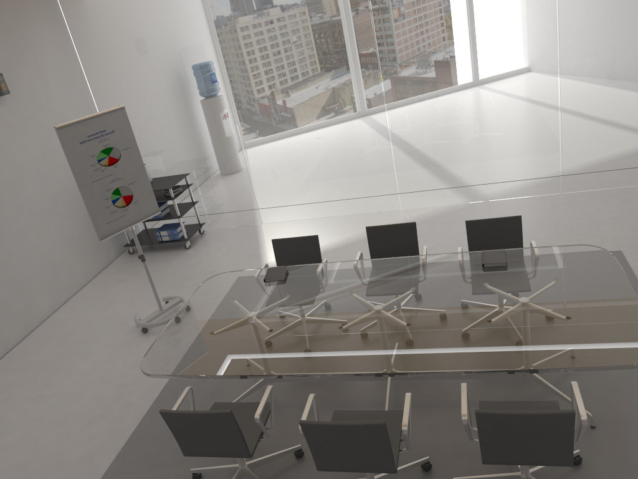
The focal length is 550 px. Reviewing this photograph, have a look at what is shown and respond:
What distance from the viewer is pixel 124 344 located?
529cm

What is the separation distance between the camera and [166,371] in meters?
3.43

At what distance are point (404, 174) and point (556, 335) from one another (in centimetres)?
397

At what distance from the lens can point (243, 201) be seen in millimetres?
7386

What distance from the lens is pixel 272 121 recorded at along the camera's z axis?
6.81 m

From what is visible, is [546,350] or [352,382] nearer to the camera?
[546,350]

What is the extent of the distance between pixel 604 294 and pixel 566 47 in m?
3.54

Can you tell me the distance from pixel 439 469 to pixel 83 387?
3.13m

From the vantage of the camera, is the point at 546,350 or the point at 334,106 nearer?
the point at 546,350

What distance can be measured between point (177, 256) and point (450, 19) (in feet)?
13.9

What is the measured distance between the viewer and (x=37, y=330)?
5932mm

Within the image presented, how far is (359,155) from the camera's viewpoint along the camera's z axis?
6.76m

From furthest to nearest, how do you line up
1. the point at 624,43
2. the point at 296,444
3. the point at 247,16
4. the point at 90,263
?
the point at 90,263 > the point at 247,16 > the point at 624,43 > the point at 296,444

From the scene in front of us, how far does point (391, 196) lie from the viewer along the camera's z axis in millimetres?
6900

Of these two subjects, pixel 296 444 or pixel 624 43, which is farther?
pixel 624 43

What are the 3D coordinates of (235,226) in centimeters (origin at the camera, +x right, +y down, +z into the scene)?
(-115, -18, 759)

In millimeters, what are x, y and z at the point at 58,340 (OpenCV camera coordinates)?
(-2658, 1026, 5632)

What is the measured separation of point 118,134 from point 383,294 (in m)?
2.87

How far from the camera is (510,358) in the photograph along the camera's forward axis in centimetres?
290

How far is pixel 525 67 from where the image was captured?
19.4 feet

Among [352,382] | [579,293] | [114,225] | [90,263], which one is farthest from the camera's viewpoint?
[90,263]

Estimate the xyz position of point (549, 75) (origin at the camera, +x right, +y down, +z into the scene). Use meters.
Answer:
(2.46, -1.75, 5.91)

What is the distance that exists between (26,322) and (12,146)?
1877 mm
